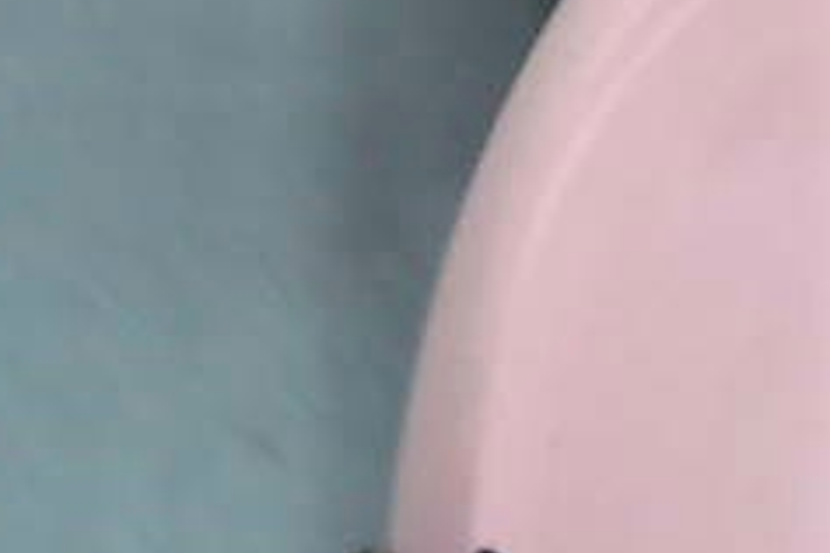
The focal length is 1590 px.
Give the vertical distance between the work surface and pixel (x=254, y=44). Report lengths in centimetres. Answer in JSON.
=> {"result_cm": 0.0}
